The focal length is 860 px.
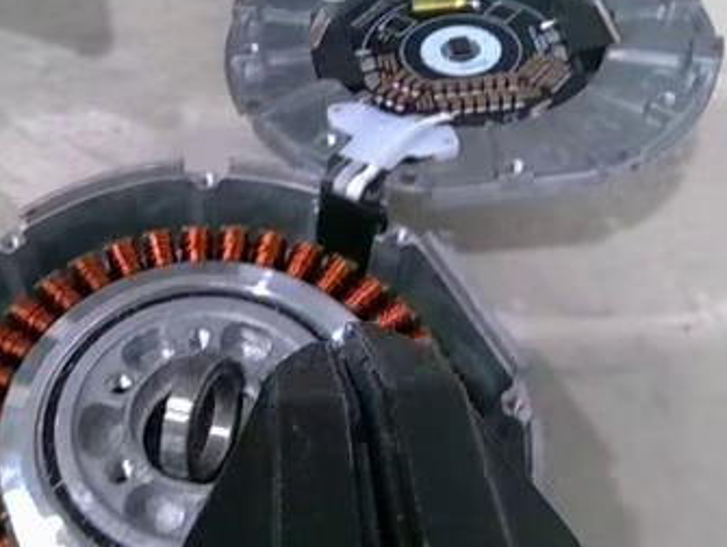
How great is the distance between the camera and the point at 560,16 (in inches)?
7.13

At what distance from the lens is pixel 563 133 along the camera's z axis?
0.155 meters

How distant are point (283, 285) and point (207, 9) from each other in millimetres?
112

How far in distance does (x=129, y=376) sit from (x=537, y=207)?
3.98 inches

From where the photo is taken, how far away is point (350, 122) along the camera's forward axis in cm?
15.6

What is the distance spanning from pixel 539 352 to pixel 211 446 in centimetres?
7.5

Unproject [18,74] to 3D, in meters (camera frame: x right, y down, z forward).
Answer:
(-0.083, -0.048, 0.201)

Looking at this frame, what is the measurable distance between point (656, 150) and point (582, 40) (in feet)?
0.116

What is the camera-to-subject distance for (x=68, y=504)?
115 mm

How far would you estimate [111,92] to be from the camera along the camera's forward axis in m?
0.199

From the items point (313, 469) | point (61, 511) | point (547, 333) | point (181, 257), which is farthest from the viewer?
point (547, 333)

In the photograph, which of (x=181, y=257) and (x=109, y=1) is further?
(x=109, y=1)

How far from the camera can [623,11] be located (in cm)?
17.7

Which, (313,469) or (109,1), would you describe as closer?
(313,469)

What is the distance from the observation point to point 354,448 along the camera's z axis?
0.074 metres

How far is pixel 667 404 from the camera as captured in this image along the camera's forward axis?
0.534ft

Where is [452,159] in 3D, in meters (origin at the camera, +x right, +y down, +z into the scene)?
(0.015, -0.019, 0.150)

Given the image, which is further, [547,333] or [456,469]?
[547,333]

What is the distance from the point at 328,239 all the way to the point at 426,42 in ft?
0.175

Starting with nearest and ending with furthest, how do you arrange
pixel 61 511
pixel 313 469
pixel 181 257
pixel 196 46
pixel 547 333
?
pixel 313 469 → pixel 61 511 → pixel 181 257 → pixel 547 333 → pixel 196 46

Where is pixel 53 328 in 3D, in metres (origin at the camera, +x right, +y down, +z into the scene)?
(-0.049, 0.009, 0.132)

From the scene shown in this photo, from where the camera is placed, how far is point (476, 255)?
0.596 feet

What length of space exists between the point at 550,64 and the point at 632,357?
58 millimetres
